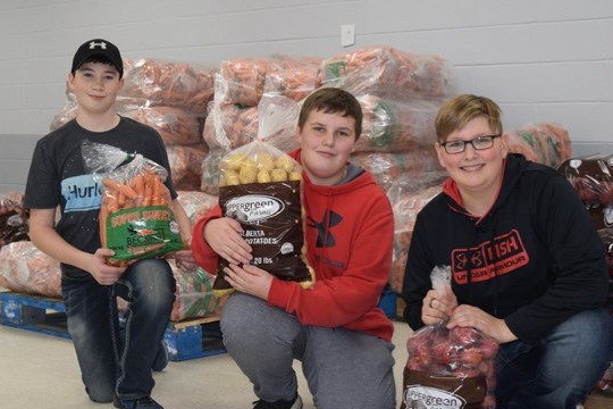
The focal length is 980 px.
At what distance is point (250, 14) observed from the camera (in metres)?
6.60

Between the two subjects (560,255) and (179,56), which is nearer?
(560,255)

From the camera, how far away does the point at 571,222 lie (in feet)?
8.27

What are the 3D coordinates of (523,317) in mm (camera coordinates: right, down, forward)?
(556, 289, 2515)

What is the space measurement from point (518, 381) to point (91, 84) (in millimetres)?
1599

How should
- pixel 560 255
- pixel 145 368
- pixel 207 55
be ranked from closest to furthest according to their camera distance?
1. pixel 560 255
2. pixel 145 368
3. pixel 207 55

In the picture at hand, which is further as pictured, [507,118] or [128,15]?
[128,15]

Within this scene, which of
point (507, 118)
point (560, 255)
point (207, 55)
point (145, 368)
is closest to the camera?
point (560, 255)

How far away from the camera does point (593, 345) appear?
2.54 meters

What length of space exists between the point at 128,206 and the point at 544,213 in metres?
1.20

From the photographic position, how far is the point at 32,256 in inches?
177

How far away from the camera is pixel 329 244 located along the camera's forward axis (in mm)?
2890

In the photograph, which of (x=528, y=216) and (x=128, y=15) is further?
(x=128, y=15)

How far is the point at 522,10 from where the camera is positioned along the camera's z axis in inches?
208

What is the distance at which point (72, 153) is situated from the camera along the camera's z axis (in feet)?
10.3

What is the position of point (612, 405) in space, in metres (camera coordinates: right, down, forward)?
(0.89, 0.58, 2.86)

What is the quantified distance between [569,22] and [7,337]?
3193 mm

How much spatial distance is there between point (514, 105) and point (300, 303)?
2.96 m

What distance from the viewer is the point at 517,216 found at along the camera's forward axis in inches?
101

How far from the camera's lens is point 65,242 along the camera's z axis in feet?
10.1

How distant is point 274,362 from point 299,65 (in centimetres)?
261

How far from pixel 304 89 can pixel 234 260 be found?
7.52ft

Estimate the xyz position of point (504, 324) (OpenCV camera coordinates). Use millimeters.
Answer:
(509, 307, 2526)
